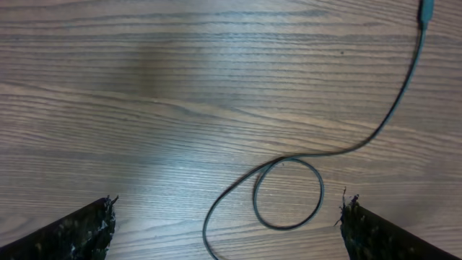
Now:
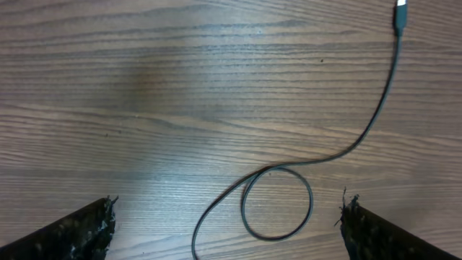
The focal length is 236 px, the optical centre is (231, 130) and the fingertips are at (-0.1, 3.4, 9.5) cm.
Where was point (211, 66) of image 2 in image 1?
[231, 54]
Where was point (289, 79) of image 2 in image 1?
[309, 70]
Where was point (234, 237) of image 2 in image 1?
[244, 224]
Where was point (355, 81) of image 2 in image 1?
[374, 75]
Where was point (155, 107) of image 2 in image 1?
[173, 93]
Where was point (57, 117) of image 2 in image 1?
[78, 99]
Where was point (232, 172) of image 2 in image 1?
[246, 161]
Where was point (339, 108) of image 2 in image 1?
[356, 102]
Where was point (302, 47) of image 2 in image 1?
[323, 38]
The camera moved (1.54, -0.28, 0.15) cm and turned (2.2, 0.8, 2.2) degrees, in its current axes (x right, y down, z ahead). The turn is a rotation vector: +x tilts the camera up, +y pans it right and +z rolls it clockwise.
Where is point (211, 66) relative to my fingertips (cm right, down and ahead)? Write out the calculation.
Same point in image 1: (231, 54)
Lens distortion: small
Without the rotation = (231, 54) rotated by (-2.2, -0.8, -2.2) degrees = (225, 64)
Shift in x = 225 - 211 = 14 px
Pixels from centre = 225 - 231 = -6 px
Depth = (focal length * move right - pixels from centre * move ahead) / shift = (236 * 1.54 - (-6) * 0.15) / 14 = (363.44 - (-0.9)) / 14 = 364.34 / 14 = 26.0 cm
Right of the camera = (x - centre x) * depth / focal length = (211 - 231) * 26.0 / 236 = -2.2 cm
Down from the camera = (y - centre y) * depth / focal length = (66 - 130) * 26.0 / 236 = -7.1 cm
Offset = (right, down, depth) - fingertips = (-2.2, -7.1, 26.0) - (-0.1, 3.4, 9.5) = (-2.1, -10.5, 16.5) cm
Between the fingers? no
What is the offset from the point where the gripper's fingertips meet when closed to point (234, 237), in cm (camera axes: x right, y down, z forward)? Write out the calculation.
Same point in image 1: (244, 224)
Lens distortion: small
Without the rotation = (244, 224) rotated by (-2.2, -0.8, -2.2) degrees = (245, 234)
Shift in x = 245 - 234 = 11 px
Pixels from centre = 245 - 231 = 14 px
Depth = (focal length * move right - pixels from centre * move ahead) / shift = (236 * 1.54 - 14 * 0.15) / 11 = (363.44 - 2.1) / 11 = 361.34 / 11 = 32.8 cm
Right of the camera: about 0.3 cm
Down from the camera: about 15.0 cm
Offset = (right, down, depth) - fingertips = (0.3, 15.0, 32.8) - (-0.1, 3.4, 9.5) = (0.4, 11.6, 23.3) cm
Between the fingers? no
